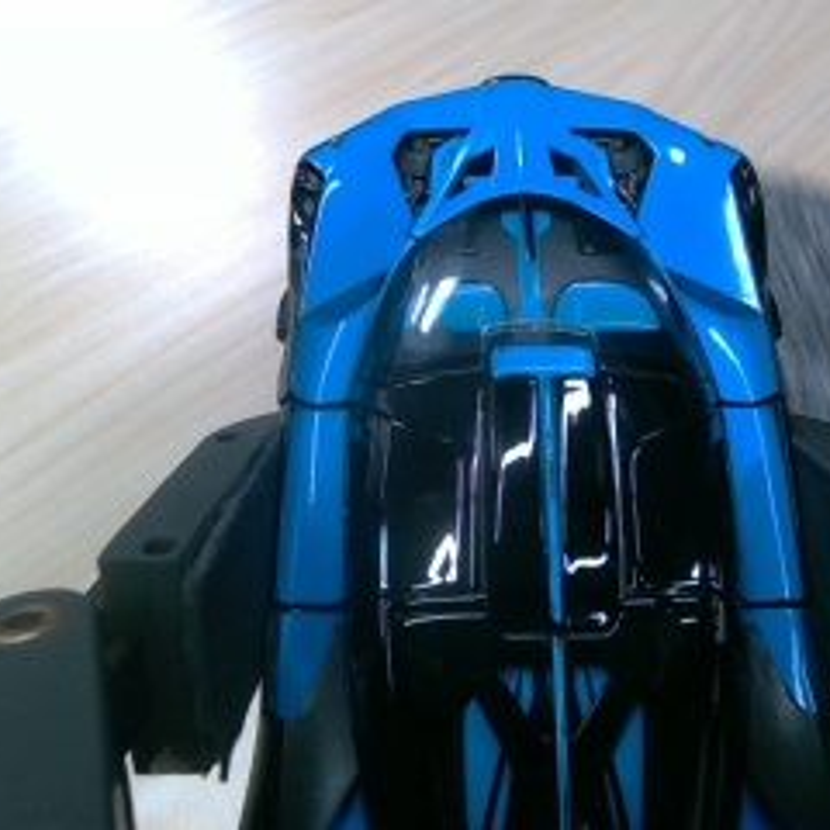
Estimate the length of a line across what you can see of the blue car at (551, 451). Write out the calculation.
Real size ≈ 5.5 cm
Edges: (285, 451), (786, 451)
Size in pixels = 786 − 285 = 501 px
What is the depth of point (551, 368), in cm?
8.0
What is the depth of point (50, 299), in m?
0.249
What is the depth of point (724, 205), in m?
0.092
